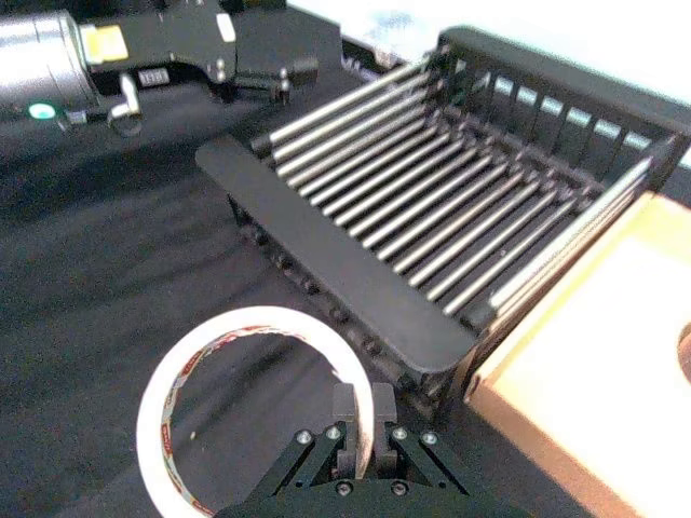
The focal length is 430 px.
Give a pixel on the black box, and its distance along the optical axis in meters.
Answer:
(454, 216), 0.346 meters

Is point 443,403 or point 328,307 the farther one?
point 328,307

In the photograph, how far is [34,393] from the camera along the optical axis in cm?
27.2

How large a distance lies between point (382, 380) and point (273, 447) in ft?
0.25

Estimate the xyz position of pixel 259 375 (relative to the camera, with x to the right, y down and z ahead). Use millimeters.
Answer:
(-57, 70, 272)

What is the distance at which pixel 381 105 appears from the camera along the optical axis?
36.3 cm

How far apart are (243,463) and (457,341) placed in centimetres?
14.3

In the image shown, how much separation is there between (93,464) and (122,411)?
0.103 ft

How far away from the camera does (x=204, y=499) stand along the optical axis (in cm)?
22.6

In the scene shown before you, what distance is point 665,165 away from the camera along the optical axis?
0.934 ft

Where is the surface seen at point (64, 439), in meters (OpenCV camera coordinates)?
(-0.169, 0.104, 0.251)

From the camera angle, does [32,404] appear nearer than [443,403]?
No

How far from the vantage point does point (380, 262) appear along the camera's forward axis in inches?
8.40

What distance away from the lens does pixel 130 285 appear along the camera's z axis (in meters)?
0.33

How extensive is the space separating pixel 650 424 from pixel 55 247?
1.475ft

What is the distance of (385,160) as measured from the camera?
385mm

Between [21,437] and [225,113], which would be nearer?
[21,437]

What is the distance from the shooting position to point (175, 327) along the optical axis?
11.77 inches
